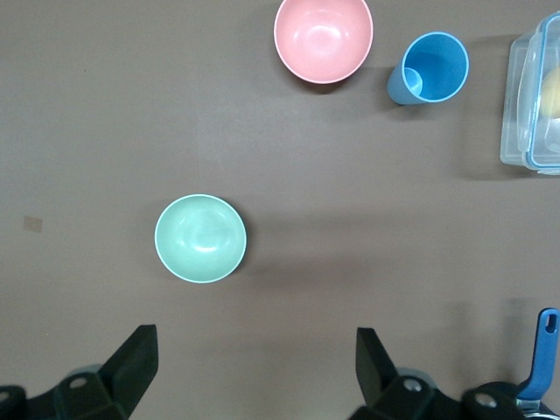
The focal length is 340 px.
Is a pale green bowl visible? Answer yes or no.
Yes
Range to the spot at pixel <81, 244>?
0.556 metres
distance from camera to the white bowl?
I can't tell, because I don't see any white bowl.
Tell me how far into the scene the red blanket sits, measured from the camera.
I can't answer that: there isn't a red blanket in the photo.
